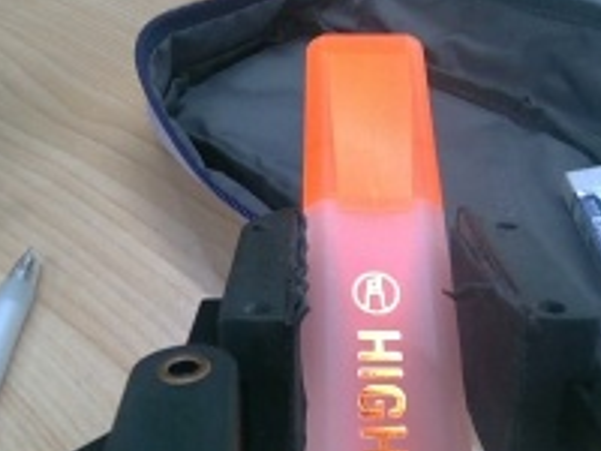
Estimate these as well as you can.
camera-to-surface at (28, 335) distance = 21cm
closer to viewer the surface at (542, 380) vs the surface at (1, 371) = The surface at (542, 380)
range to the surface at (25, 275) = 22cm
